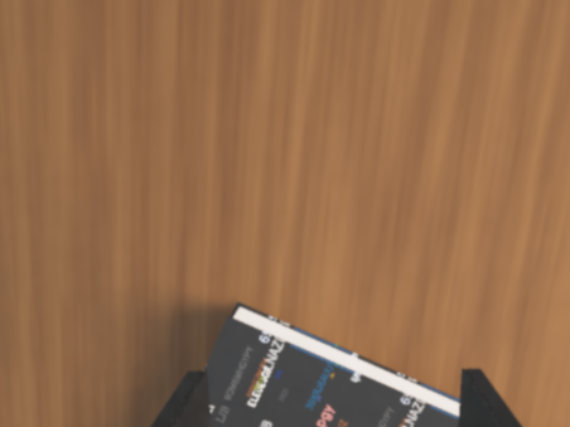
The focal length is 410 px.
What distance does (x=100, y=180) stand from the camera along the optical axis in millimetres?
174

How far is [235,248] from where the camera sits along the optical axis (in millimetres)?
170

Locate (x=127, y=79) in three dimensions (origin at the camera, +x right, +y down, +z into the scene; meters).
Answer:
(-0.059, -0.051, 0.168)

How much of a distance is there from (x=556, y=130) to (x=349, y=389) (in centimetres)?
12.9

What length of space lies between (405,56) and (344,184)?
5.3 cm

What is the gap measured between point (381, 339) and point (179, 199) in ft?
0.336

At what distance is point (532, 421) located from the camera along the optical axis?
16.4cm

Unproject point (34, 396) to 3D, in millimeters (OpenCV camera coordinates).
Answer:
(-112, 83, 189)

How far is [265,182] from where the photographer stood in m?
0.166

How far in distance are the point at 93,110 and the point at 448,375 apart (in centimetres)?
18.2

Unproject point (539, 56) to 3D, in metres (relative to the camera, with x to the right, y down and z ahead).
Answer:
(0.095, -0.059, 0.149)

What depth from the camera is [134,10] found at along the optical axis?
164mm

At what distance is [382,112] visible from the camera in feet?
0.517

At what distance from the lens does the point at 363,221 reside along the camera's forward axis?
16.3cm

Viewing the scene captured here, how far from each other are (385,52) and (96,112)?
0.373 feet

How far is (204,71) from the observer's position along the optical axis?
16.4cm

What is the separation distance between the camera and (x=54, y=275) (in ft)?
0.593
